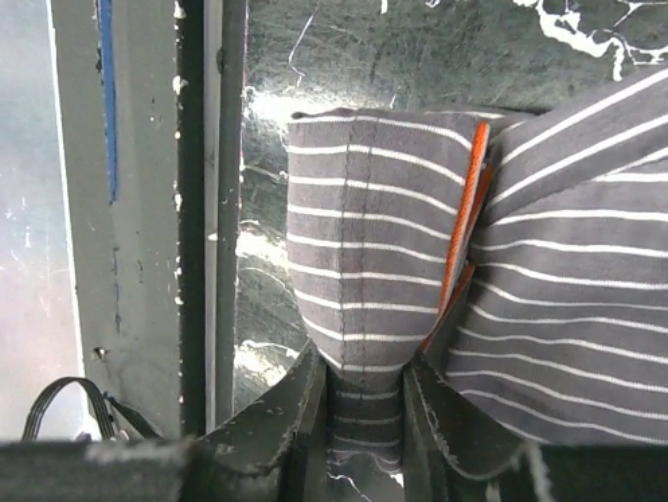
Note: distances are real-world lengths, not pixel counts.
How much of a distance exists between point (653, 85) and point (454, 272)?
0.05 meters

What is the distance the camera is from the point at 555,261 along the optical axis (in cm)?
11.5

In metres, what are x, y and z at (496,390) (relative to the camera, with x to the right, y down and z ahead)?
(0.043, 0.037, 0.136)

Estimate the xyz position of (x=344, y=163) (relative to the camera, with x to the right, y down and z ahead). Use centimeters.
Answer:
(0.2, -1.7, 10.6)

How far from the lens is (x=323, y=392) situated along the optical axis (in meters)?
0.11

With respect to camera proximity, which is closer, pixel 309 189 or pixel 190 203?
pixel 309 189

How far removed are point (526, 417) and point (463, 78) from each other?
89mm

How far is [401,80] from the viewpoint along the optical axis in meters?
0.15

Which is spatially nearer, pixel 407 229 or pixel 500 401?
pixel 407 229

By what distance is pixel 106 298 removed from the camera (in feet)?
1.03

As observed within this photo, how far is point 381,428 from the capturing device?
0.396 ft

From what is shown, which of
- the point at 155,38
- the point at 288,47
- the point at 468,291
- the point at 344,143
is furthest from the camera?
the point at 155,38

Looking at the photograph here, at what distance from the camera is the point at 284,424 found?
85 mm

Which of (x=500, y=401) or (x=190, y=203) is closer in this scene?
(x=500, y=401)

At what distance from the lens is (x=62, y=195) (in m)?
0.33

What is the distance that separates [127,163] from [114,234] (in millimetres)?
44

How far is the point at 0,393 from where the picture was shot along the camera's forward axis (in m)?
0.55

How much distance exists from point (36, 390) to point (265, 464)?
0.48 meters

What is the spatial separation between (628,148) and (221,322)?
0.20 meters

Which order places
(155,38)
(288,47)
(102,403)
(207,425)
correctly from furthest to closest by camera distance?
(102,403) → (207,425) → (155,38) → (288,47)

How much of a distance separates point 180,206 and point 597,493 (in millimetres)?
235

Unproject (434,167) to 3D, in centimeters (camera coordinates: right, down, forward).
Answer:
(2.1, -1.7, 10.8)

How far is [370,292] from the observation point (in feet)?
0.36
